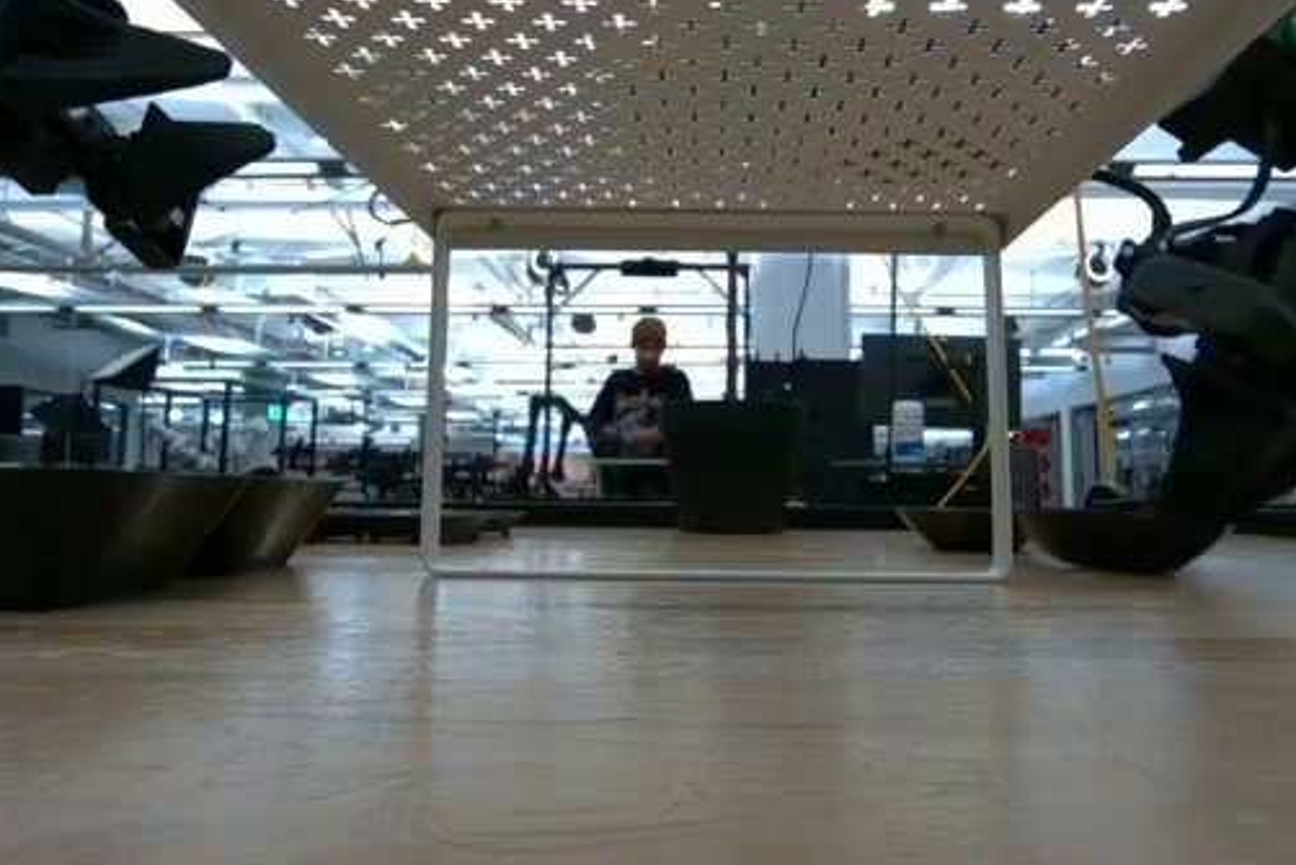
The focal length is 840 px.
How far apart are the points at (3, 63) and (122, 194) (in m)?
0.076
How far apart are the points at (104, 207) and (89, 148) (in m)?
0.027
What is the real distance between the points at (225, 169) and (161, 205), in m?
0.036
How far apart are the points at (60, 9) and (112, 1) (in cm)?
8.8
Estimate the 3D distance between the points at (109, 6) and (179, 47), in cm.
10.9
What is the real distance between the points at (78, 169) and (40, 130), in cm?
2.4
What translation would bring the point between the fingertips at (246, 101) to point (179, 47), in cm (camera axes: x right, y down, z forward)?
-1.2, -1.2, -2.7
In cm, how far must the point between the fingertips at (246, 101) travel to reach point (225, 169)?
3.8
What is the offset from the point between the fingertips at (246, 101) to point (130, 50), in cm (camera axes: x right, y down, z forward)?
-2.7, -0.9, -3.3
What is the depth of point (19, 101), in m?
0.323
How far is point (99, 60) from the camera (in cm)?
32.8
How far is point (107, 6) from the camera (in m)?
0.403
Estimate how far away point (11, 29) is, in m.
0.318
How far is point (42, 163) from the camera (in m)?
0.371
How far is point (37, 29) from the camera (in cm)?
33.1
